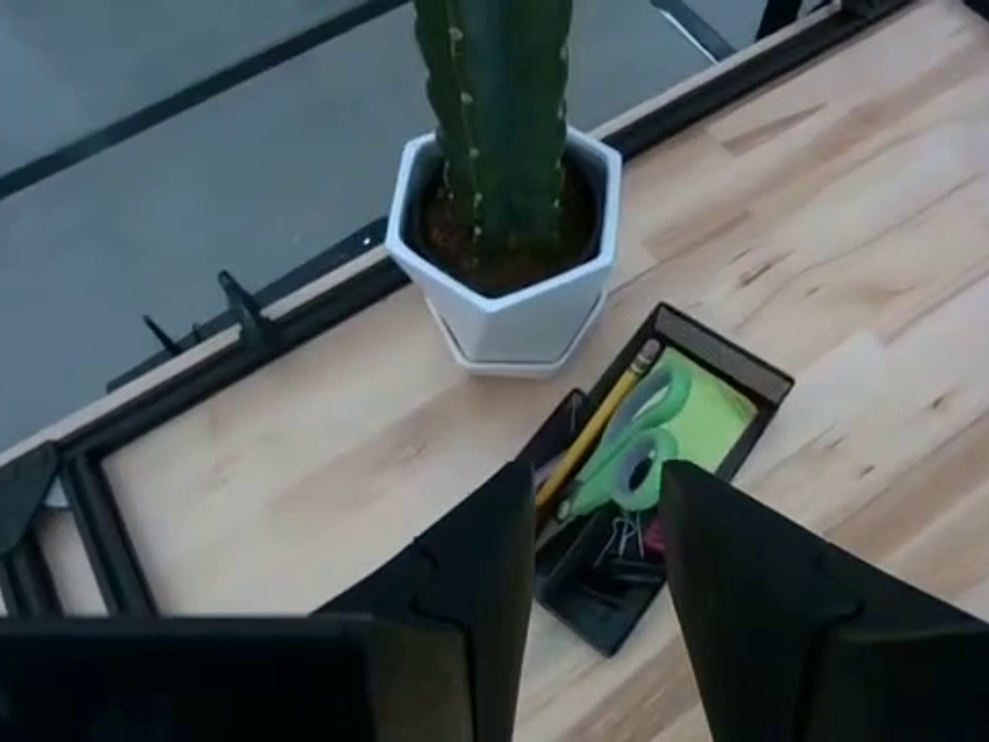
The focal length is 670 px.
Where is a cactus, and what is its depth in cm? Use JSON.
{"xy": [491, 42], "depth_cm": 26.6}
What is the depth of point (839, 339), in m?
0.496
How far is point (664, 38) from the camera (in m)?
1.761
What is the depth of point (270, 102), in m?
1.782
